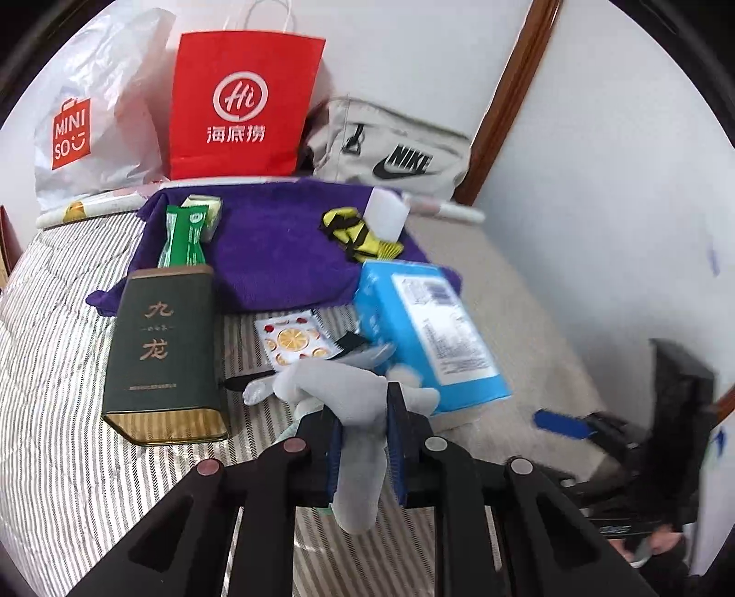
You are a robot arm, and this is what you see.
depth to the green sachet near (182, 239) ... 24 centimeters
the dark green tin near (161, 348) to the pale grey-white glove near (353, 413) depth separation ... 3 centimeters
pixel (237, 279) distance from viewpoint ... 22 centimeters
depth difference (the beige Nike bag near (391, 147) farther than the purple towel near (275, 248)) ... 11 centimeters
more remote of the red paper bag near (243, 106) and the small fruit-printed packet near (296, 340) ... The red paper bag
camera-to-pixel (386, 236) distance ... 33 centimeters
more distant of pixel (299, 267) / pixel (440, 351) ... Pixel (299, 267)
